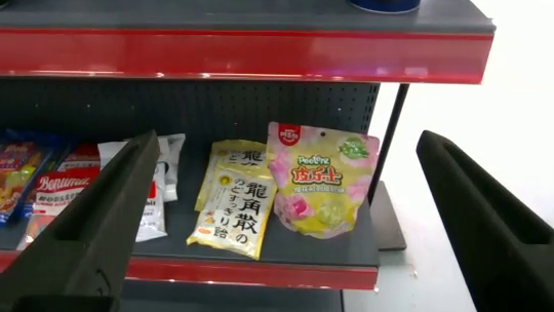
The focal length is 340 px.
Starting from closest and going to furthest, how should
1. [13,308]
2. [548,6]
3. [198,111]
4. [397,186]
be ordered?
1. [13,308]
2. [198,111]
3. [397,186]
4. [548,6]

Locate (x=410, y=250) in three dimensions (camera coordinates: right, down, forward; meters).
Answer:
(0.461, 0.329, 1.191)

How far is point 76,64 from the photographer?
28.5cm

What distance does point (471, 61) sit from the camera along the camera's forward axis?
0.927ft

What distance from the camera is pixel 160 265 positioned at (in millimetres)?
582

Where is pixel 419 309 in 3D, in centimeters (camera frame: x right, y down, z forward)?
(43.6, 47.3, 106.3)

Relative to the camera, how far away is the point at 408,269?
1145mm

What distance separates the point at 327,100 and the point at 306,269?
1.104 feet

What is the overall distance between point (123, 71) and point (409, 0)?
250 millimetres

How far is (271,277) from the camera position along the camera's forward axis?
58.6 centimetres

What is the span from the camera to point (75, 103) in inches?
27.99

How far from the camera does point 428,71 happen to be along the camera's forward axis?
11.24 inches

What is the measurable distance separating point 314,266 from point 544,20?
265.5cm

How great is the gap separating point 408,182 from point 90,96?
117.4 cm

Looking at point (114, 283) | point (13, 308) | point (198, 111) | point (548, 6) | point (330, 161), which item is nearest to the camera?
point (13, 308)

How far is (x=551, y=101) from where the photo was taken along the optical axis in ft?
5.843

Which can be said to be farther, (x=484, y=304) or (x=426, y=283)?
(x=426, y=283)

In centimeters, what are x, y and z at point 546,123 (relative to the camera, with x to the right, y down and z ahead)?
(128.2, -15.5, 167.4)

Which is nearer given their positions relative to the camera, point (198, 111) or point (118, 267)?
point (118, 267)

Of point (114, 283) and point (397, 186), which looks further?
point (397, 186)

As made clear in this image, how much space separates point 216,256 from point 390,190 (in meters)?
0.948

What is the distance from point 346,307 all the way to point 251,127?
26.06 inches

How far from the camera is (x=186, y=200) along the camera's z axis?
667 millimetres
